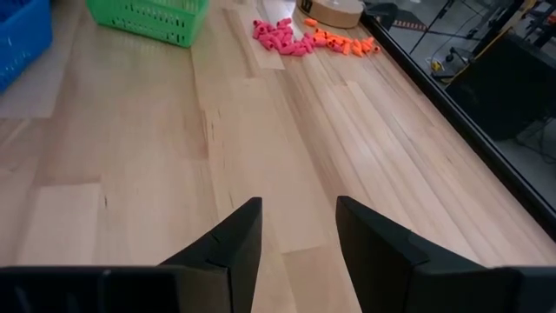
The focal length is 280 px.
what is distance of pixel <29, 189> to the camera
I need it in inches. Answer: 8.4
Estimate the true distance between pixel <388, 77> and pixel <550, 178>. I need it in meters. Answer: 2.237
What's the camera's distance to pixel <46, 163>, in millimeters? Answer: 231
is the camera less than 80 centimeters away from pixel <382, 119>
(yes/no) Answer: yes
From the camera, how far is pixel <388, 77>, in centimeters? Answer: 49.2
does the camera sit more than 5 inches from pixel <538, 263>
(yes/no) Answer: yes
